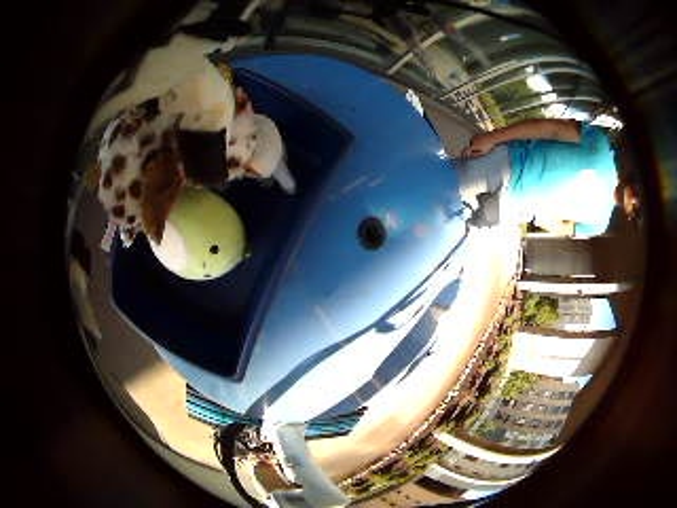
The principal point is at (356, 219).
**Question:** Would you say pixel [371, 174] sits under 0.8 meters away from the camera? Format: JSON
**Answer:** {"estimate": true}

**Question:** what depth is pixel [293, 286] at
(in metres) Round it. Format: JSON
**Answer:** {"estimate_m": 0.26}

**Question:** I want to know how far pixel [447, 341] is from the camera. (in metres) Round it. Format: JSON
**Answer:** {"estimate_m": 1.95}

